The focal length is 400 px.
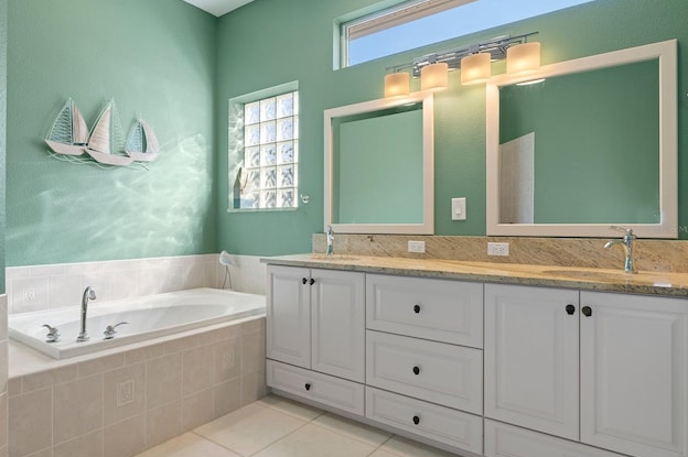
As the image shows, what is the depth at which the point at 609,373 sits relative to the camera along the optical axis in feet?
4.88

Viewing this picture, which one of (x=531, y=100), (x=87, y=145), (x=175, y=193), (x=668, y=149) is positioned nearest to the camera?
(x=668, y=149)

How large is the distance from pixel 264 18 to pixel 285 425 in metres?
3.09

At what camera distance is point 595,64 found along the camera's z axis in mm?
2008

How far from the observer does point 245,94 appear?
11.5 feet

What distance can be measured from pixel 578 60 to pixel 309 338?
207cm

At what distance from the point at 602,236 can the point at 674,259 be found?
0.29m

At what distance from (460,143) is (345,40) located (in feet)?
4.19

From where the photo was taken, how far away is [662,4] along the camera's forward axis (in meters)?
1.90

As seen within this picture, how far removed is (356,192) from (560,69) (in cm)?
139

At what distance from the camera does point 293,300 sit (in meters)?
2.39

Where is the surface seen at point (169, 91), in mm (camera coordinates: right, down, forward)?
(-1434, -1123, 3298)

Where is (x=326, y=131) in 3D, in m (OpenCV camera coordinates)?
(-0.12, -0.71, 2.94)

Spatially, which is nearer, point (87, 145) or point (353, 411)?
point (353, 411)

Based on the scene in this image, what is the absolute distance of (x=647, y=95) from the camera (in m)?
1.91

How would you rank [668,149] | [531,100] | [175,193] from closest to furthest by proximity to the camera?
[668,149] < [531,100] < [175,193]

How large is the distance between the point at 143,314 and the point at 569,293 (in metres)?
2.66

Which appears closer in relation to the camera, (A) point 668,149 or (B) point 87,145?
(A) point 668,149

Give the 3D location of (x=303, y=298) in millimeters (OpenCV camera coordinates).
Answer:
(-234, 411, 2343)

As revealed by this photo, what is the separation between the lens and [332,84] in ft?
9.70

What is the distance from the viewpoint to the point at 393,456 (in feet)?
6.24

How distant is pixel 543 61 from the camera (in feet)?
7.11

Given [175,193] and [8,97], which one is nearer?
[8,97]
